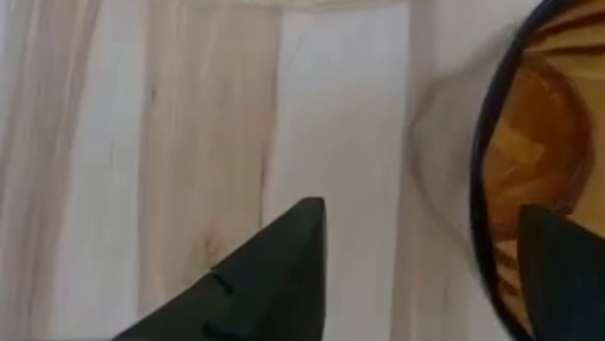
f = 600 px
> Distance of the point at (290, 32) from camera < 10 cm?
No.
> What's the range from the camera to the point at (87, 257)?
20.4 cm.
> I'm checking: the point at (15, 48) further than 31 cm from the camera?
No.
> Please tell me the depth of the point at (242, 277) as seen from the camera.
7.7 cm.
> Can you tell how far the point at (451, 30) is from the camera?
19.9 cm.
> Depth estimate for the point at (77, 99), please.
19.8 cm.
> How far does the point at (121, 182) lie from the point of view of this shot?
20.1 cm.
